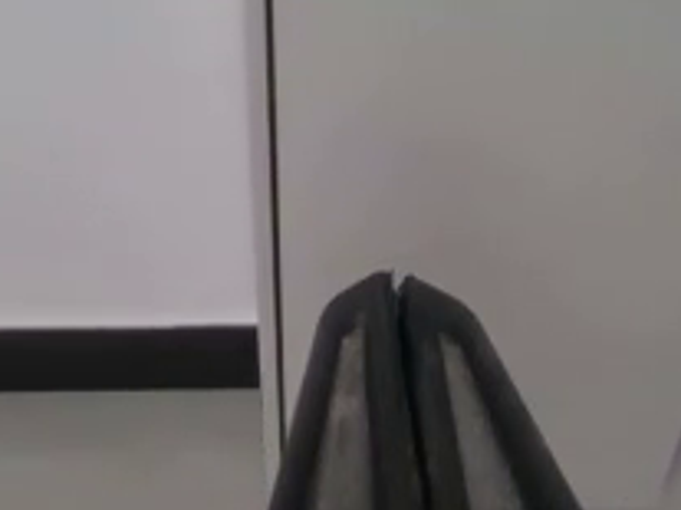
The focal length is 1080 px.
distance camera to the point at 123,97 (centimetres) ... 86.7
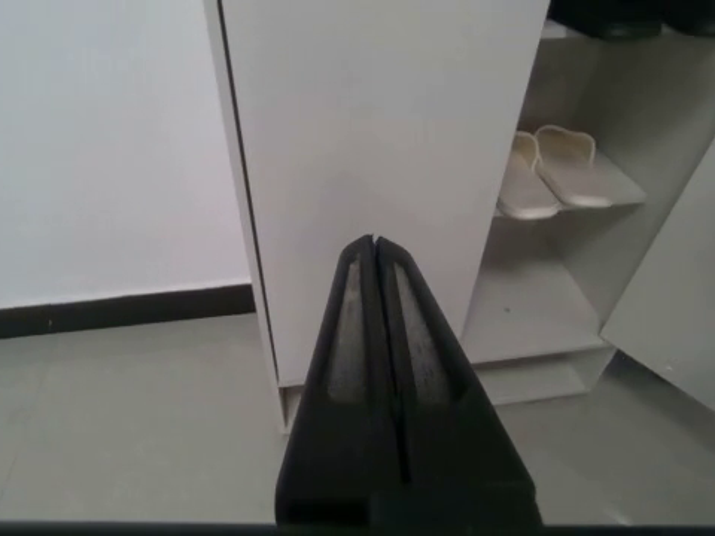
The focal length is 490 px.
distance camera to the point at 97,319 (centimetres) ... 92.4
